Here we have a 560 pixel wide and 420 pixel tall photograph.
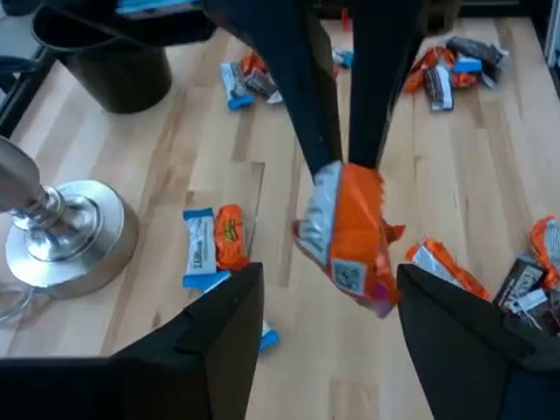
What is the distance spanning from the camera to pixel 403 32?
103mm

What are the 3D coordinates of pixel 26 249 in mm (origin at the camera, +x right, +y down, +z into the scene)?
(-256, 40, 392)

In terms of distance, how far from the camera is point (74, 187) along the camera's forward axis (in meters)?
0.425

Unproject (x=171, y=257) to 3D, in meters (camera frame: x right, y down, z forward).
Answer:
(-0.115, 0.051, 0.411)

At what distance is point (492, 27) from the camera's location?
54.1 cm

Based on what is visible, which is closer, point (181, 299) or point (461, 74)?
point (181, 299)

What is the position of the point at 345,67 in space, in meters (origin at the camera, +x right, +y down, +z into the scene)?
(0.092, -0.199, 0.528)

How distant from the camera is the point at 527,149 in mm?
428

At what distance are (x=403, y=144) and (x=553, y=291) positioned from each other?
0.219 metres

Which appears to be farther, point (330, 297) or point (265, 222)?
point (265, 222)

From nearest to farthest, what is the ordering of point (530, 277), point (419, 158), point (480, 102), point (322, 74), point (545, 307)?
point (322, 74) < point (545, 307) < point (530, 277) < point (419, 158) < point (480, 102)

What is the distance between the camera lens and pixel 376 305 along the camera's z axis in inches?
3.55

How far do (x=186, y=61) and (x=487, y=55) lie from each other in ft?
1.380

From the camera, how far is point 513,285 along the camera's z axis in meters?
0.341

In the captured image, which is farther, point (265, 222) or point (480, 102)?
point (480, 102)

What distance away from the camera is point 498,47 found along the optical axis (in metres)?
0.517

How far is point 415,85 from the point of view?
0.488 m

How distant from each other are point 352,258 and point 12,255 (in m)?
0.420

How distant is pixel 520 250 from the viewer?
369 millimetres

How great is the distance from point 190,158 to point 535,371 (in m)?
0.459

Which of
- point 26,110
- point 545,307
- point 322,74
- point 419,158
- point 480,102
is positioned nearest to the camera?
point 322,74

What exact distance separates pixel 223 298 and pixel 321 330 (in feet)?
0.960

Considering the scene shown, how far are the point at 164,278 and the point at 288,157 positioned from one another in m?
0.196
